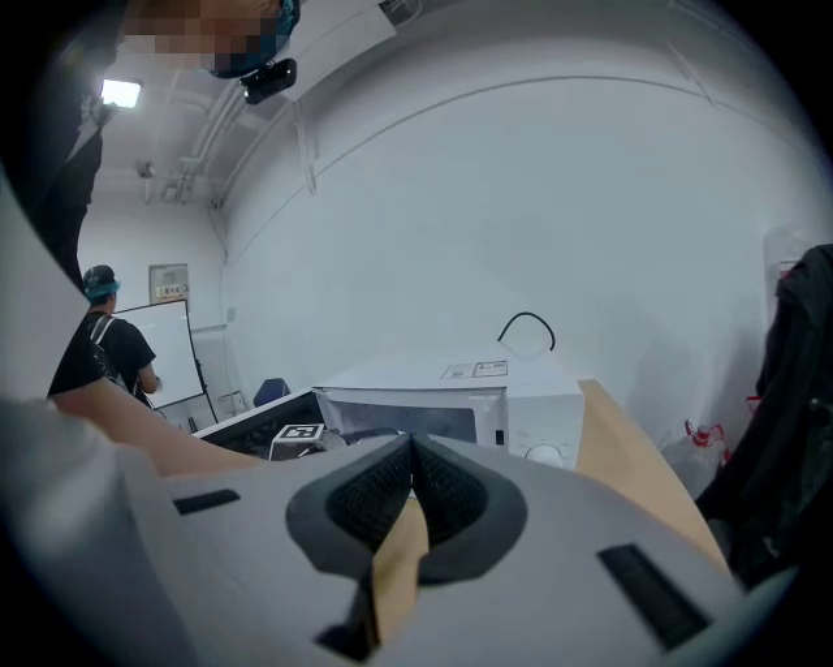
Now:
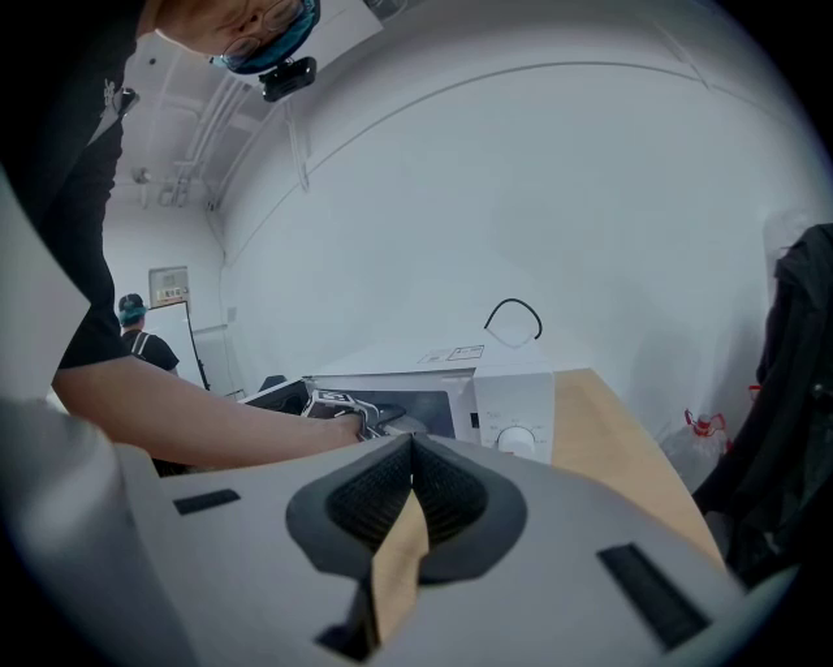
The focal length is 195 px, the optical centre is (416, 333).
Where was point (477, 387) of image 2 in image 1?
[509, 407]
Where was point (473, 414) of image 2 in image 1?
[498, 432]
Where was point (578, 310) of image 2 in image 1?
[585, 322]
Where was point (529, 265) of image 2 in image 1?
[537, 276]
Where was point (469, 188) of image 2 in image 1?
[480, 197]
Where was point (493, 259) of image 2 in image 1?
[503, 270]
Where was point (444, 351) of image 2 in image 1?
[464, 365]
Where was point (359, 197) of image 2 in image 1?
[368, 202]
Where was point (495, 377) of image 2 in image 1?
[528, 397]
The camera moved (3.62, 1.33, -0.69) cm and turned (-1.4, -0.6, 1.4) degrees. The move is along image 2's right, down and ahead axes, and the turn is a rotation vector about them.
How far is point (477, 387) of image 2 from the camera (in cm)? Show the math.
In image 1: (509, 407)
Lens distortion: too large to triangulate
Depth by eye ≈ 18.6 cm
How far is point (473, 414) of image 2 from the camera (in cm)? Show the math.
In image 1: (498, 432)
Lens distortion: too large to triangulate
Depth by eye ≈ 22.4 cm
